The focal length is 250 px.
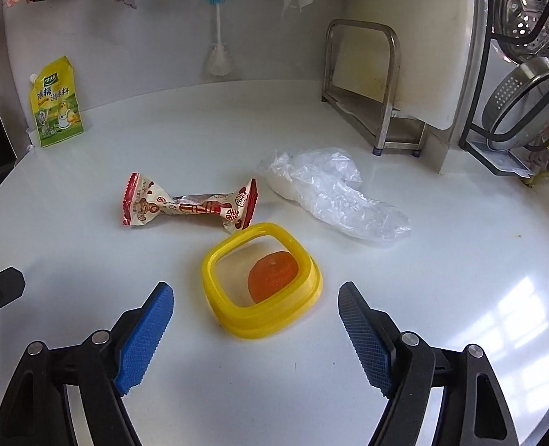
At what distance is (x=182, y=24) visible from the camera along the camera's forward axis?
31.1 cm

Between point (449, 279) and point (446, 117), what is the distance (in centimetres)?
15.0

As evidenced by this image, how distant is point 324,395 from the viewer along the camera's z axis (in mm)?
116

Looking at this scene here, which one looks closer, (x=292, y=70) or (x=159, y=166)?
(x=159, y=166)

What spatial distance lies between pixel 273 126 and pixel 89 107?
38.3 cm

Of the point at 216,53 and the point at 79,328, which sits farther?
the point at 216,53

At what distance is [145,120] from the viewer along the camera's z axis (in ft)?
1.268

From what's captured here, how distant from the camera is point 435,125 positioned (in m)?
0.200

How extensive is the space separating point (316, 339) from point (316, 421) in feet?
0.172

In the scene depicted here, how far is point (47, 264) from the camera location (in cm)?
16.2

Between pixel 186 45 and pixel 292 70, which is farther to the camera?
pixel 292 70

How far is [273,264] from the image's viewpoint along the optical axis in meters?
0.151

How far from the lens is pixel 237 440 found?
0.096 m

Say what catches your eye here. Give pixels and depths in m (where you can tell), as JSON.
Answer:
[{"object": "crumpled clear plastic bag", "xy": [332, 193]}, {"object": "yellow plastic ring lid", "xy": [261, 323]}, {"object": "twisted red-and-cream snack wrapper", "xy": [189, 207], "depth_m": 0.181}]

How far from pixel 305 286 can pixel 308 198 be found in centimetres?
7.9

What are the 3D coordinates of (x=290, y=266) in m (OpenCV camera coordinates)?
(0.009, 0.026, 0.148)

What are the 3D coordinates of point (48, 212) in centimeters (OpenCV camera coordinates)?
(-26.9, -1.3, 21.1)

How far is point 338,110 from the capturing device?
40.1 cm
